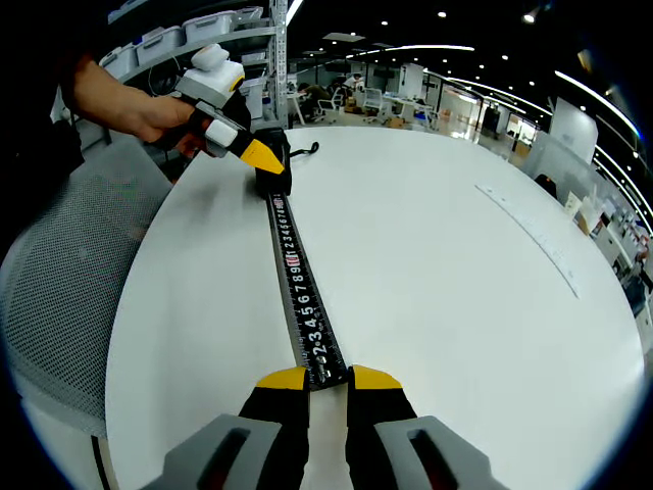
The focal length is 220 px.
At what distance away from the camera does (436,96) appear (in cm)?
364.2

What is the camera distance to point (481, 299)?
16.2cm

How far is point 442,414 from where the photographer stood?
3.88 inches

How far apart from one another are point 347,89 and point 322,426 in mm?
5026

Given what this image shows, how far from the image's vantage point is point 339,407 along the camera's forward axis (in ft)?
0.345

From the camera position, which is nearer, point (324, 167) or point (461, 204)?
point (461, 204)

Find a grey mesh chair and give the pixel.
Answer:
[61, 296]

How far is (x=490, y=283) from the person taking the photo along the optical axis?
175 millimetres

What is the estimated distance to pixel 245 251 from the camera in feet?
0.625

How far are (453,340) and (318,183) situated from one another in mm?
250

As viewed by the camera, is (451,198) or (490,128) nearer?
(451,198)

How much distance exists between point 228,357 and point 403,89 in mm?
5764

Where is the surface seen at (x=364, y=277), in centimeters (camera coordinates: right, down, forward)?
(2.9, 1.4, 17.6)

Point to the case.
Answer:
[273, 186]

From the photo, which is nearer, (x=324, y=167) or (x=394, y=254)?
(x=394, y=254)

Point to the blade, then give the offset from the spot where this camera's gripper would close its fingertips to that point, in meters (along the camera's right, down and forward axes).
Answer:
[298,287], offset (-0.026, -0.042, 0.028)

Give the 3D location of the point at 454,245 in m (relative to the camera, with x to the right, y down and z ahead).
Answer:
(0.139, -0.016, 0.210)

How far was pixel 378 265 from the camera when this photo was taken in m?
0.185

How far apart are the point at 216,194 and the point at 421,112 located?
4.697m

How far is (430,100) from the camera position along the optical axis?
12.394 feet
